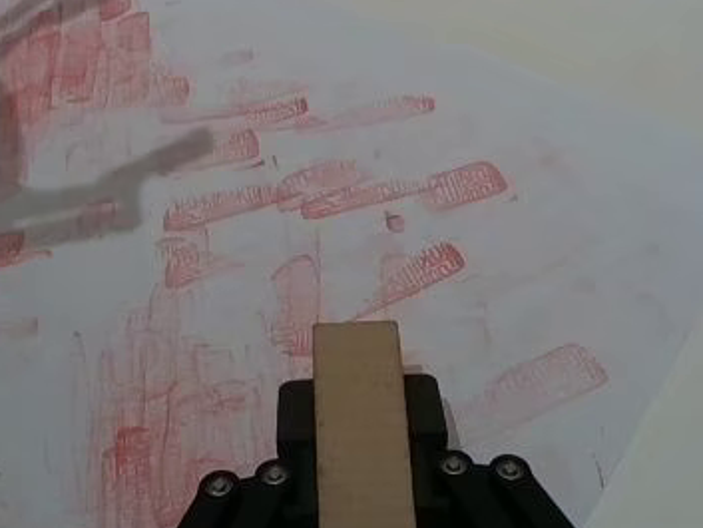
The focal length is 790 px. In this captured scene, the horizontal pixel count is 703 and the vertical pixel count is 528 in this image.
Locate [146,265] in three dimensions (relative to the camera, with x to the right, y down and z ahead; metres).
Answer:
(-0.055, 0.000, 0.211)

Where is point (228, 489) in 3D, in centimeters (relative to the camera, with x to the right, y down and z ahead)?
(-2.2, 4.0, 14.4)

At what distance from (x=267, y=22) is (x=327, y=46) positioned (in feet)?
0.076

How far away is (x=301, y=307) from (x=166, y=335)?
36 mm

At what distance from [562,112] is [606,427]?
83 millimetres

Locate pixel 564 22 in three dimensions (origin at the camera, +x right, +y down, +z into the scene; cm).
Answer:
(6.1, -6.9, 21.9)

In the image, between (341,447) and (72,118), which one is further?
(72,118)

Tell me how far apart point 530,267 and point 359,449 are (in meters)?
0.071

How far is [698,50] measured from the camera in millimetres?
208

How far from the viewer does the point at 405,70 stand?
0.222 m

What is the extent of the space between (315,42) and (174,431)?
0.391 feet

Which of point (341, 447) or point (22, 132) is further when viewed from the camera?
point (22, 132)

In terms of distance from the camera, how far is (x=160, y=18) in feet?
0.817

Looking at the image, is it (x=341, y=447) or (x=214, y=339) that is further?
(x=214, y=339)

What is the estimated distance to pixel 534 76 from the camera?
213 millimetres

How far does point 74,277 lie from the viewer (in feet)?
0.702

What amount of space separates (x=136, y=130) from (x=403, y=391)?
12.7 cm

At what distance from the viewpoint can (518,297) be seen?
0.190m

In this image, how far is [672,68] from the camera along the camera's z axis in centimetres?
20.7

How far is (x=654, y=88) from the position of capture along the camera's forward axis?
0.206 meters

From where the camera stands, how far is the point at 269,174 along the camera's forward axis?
0.216 meters
